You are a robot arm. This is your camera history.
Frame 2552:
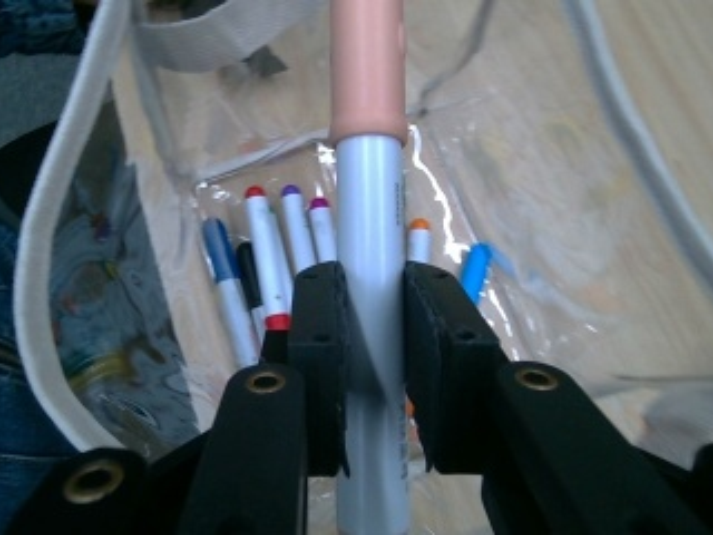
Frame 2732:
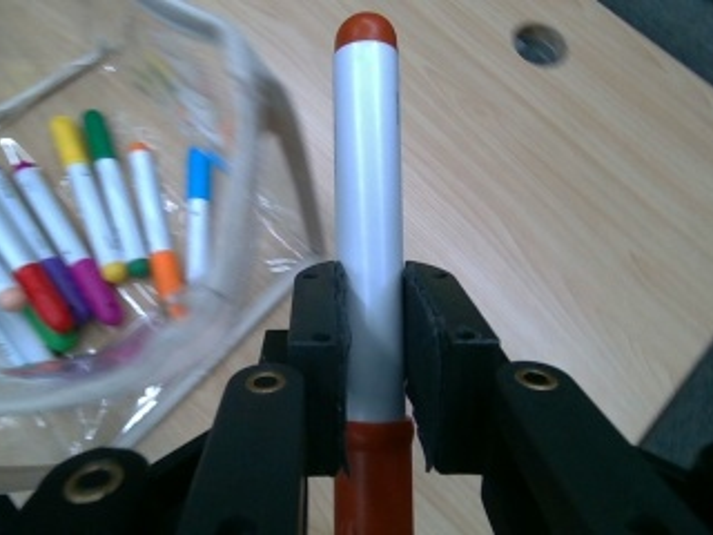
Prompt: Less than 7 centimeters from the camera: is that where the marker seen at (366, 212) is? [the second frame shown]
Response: No

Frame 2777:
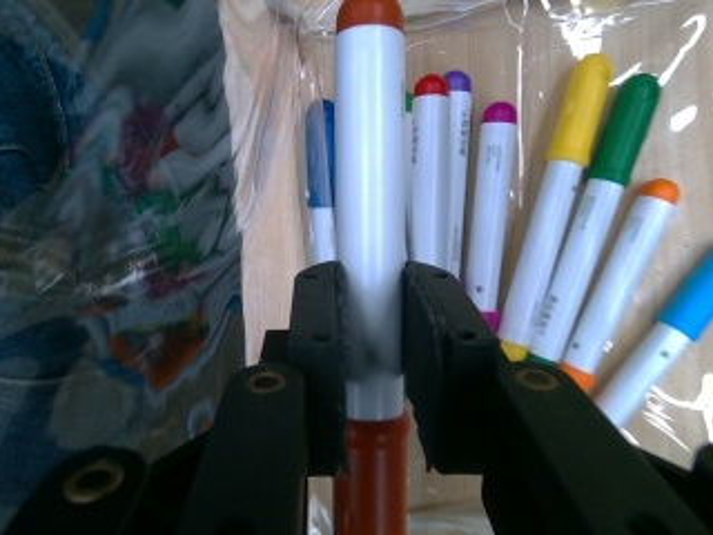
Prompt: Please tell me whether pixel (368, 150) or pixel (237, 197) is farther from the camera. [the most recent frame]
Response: pixel (237, 197)

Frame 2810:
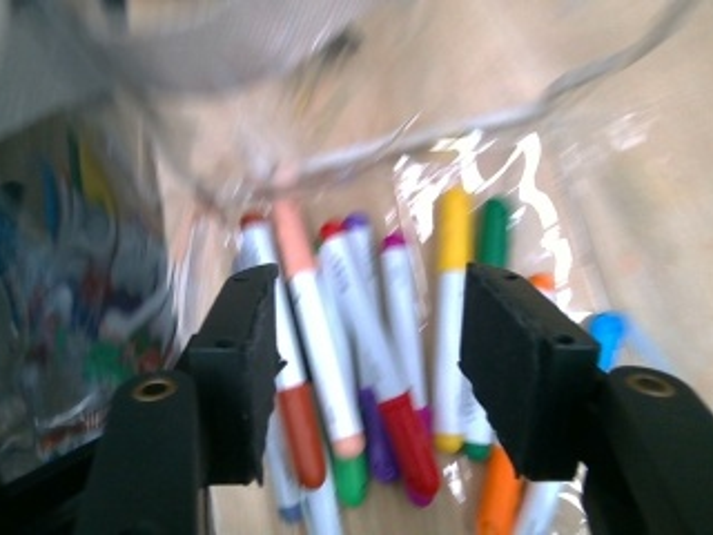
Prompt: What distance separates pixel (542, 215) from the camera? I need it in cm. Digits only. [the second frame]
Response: 37.2

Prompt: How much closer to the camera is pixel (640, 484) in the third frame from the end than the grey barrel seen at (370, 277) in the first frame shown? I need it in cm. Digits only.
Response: 5.6

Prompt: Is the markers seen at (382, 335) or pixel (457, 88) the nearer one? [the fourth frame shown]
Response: markers seen at (382, 335)

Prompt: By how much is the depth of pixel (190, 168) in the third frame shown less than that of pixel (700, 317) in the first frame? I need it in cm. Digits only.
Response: 13.7

